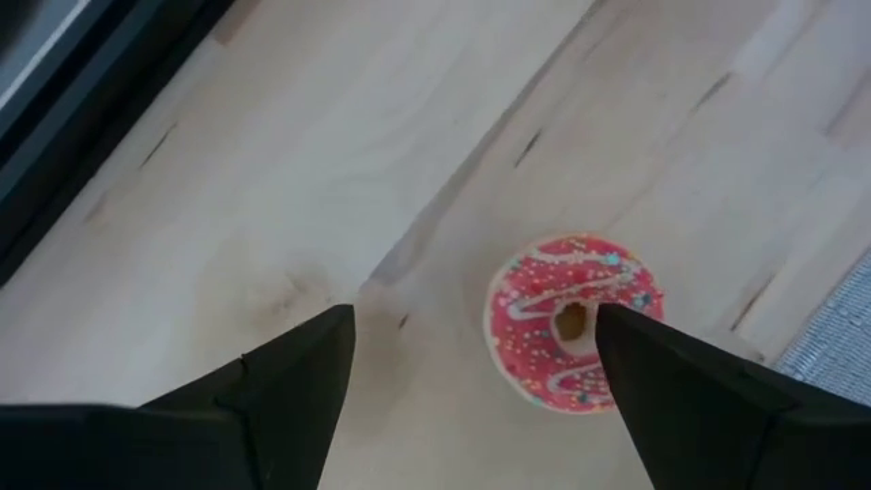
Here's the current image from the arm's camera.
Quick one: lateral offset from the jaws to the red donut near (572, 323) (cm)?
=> 2.8 right
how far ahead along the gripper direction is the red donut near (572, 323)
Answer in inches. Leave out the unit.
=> 0.6
